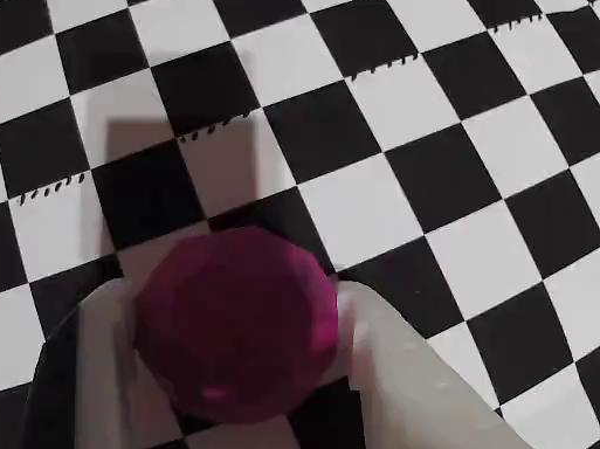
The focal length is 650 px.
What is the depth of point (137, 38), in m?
0.148
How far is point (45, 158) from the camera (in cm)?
13.6
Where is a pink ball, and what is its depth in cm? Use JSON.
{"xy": [238, 309], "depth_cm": 10.5}
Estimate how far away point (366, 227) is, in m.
0.131
